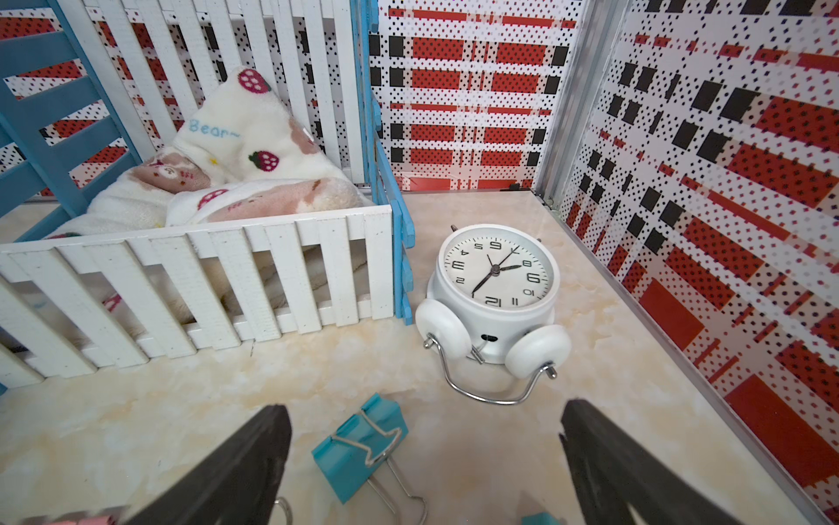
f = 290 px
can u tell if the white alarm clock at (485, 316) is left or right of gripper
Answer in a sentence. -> I'm going with right.
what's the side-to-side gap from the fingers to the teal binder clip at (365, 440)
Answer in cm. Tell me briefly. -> Looks like 3.4 cm to the left.
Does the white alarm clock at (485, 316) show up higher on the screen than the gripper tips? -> Yes.
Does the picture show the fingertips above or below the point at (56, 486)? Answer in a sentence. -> The fingertips appear above the point at (56, 486) in the picture.
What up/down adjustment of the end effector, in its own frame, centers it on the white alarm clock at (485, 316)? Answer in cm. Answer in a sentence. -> Move the gripper 4.3 cm down.
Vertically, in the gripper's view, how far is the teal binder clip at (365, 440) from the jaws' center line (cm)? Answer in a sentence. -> Offset is 7.7 cm down.
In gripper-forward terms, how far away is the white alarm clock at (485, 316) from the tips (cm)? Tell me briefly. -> 11.2 cm in the pointing direction.
